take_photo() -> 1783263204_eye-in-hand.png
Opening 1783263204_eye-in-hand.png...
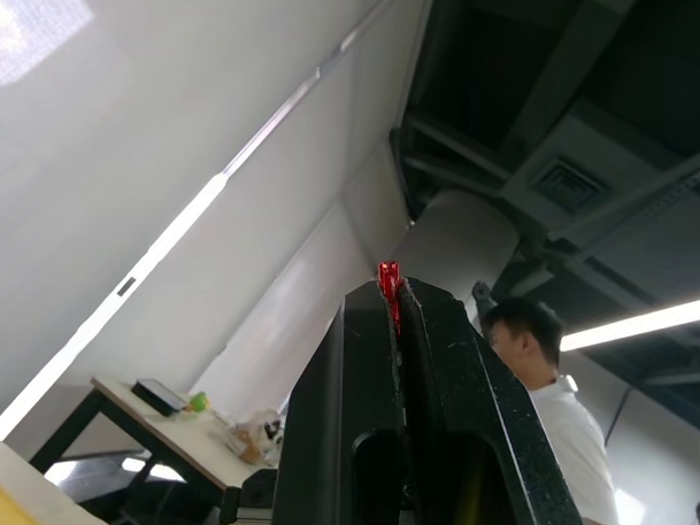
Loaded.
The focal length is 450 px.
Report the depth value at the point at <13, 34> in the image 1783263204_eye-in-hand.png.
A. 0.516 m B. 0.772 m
B.
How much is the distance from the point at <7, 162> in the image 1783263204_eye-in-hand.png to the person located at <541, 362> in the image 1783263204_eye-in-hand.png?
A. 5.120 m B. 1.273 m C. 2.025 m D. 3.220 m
B.
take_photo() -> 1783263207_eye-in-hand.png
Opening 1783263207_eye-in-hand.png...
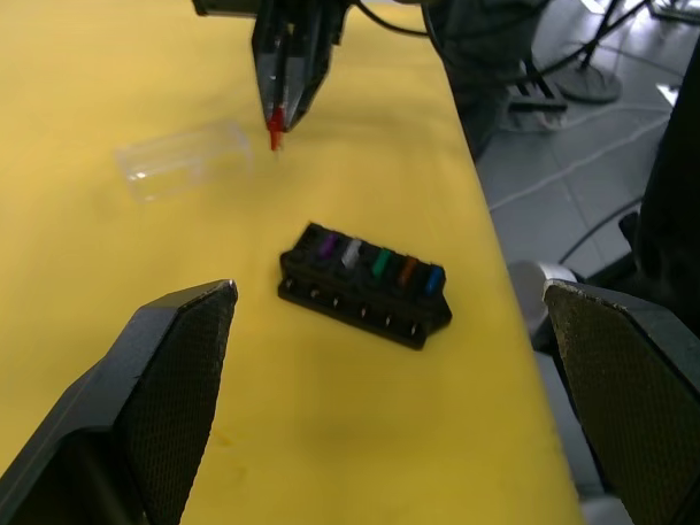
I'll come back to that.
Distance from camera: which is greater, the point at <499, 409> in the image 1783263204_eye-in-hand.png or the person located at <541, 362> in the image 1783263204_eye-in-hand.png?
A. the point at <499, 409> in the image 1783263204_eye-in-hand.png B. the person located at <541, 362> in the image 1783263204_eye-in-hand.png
B.
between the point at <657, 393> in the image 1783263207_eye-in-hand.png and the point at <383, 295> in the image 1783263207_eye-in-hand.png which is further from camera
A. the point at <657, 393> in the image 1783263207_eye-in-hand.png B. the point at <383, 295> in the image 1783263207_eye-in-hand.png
B.
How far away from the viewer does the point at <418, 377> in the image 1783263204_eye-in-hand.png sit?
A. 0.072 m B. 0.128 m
A.
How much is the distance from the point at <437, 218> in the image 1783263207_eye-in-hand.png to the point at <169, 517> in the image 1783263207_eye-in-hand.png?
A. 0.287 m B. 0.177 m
A.
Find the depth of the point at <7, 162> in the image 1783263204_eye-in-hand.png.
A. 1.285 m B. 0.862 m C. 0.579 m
B.
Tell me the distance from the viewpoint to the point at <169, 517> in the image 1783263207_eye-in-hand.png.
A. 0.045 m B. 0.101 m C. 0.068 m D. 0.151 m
C.
